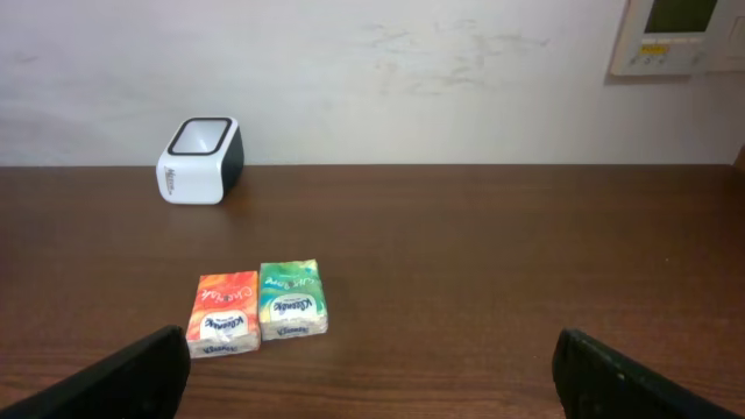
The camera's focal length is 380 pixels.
Query: Tell me whether the orange carton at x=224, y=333 is left or right of the end effector.
[A] left [B] right
Result: [A] left
Query: The orange carton — how far ahead of the fingertips along the approach axis?
[A] 4 inches [B] 9 inches [C] 3 inches [D] 6 inches
Result: [D] 6 inches
